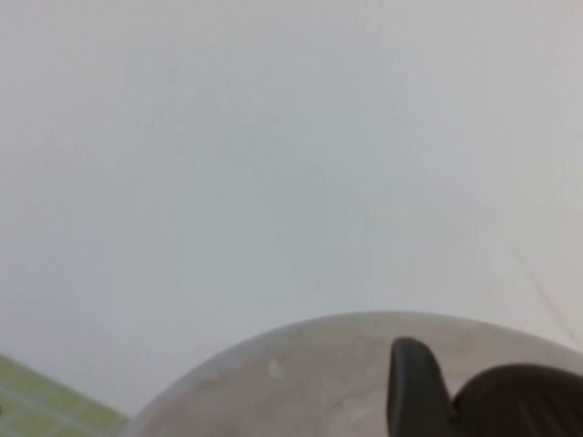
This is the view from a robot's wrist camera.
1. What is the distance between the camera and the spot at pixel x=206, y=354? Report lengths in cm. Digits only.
51.0
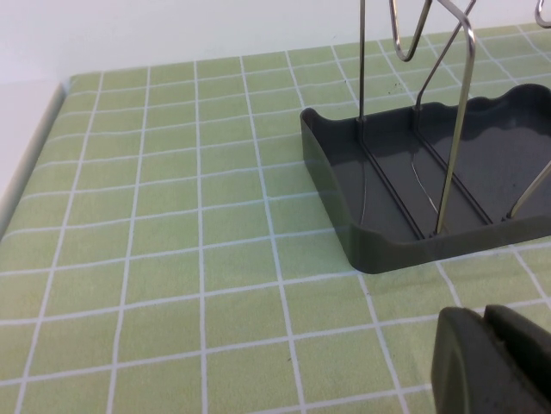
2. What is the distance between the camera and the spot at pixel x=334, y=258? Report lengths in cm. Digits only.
34.4
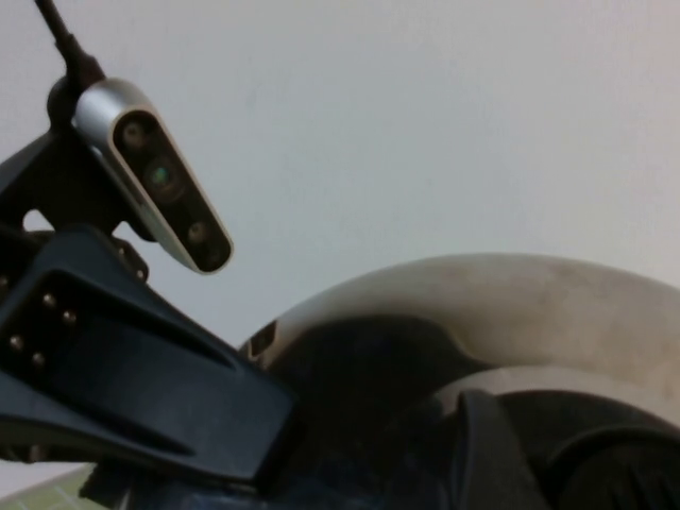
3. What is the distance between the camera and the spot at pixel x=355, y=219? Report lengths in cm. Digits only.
52.9
